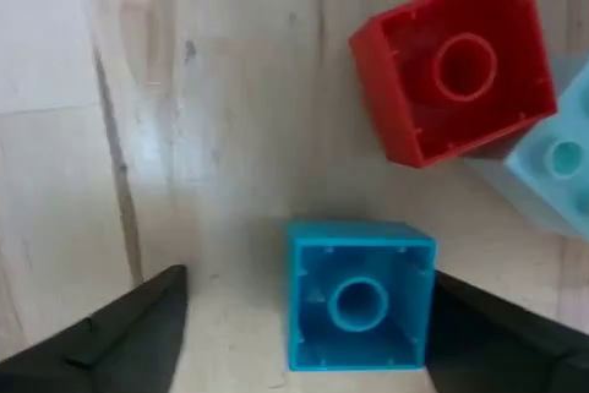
Query: If the arm on the image's left takes whichever of the two is further left, which does it take, the light-blue brick at (x=577, y=147) or the blue brick at (x=356, y=298)?
1) the blue brick 2) the light-blue brick
Result: 1
Query: Turned a quarter turn clockwise, would the red brick at (x=452, y=76) sit above the blue brick at (x=356, y=298) in the picture?
1) no 2) yes
Result: 1
Query: Sliding the red brick at (x=452, y=76) toward the light-blue brick at (x=577, y=147)? Push it left or right, as the camera sees it?
1) right 2) left
Result: 1
